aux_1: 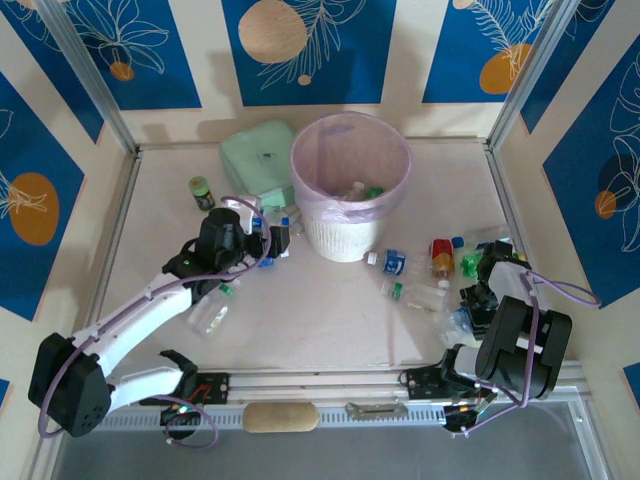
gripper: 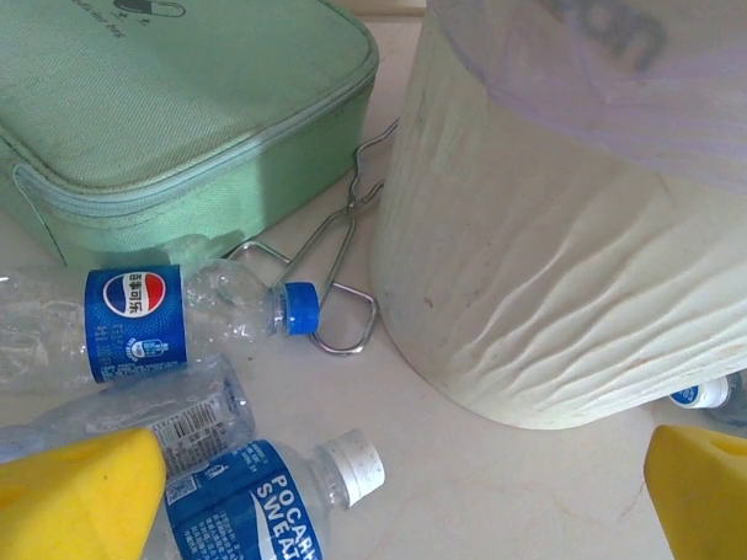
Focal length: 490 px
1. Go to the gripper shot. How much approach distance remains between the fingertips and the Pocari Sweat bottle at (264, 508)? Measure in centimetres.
6.0
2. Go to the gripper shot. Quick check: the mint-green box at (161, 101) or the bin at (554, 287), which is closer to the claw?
bin
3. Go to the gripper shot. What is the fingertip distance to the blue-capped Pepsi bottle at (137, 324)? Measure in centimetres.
17.7
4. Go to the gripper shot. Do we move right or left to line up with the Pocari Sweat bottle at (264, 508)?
left
